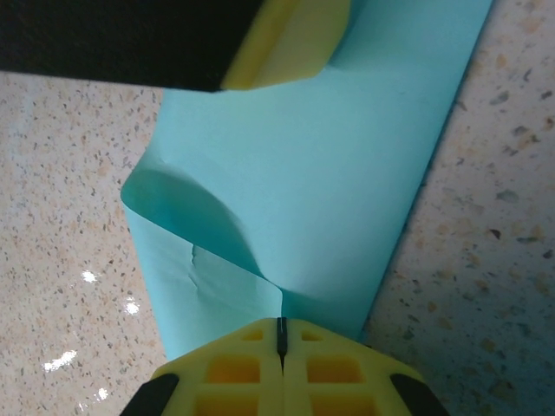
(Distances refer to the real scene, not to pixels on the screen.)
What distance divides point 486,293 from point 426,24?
6.2cm

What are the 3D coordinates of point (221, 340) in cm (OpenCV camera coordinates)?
(-1.3, 2.9, 7.7)

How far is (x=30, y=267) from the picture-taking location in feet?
0.615

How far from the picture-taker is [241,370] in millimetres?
71

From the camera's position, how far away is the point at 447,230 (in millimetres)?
77

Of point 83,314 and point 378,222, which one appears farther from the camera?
point 83,314

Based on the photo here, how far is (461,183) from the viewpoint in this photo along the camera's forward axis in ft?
0.247

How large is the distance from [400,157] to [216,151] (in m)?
0.058

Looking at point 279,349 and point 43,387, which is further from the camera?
point 43,387

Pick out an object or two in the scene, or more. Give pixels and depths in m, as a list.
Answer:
- sheet (186, 204): 0.117 m

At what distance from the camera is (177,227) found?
0.388ft

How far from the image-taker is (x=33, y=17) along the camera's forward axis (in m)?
0.042

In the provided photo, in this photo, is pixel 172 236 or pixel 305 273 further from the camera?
pixel 172 236

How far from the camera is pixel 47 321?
0.180 metres

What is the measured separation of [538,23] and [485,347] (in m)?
0.068

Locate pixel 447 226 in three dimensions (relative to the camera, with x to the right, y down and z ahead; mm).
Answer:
(38, 3, 77)

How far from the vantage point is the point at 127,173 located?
5.44 inches
